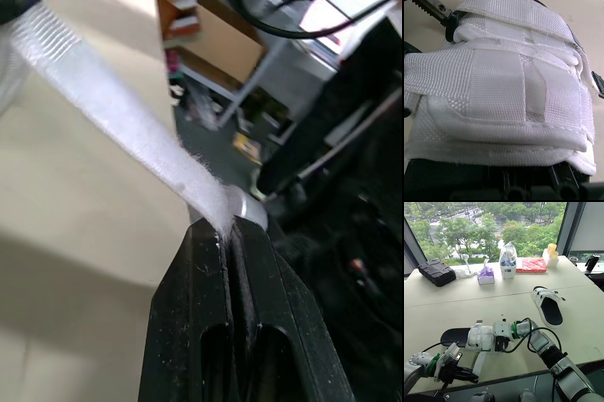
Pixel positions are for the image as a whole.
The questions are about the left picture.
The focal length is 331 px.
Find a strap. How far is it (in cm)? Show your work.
Pixel: (114, 109)
Endpoints: (20, 18), (231, 220)
Size in pixels = √((231 − 20)² + (220 − 18)²) = 292 px
Real size ≈ 6.4 cm
Depth = focal length × real size ÷ size in pixels = 331 × 6.4 ÷ 292 = 7.3 cm
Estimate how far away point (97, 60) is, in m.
0.07
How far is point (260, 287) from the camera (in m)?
0.07
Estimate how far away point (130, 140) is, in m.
0.07
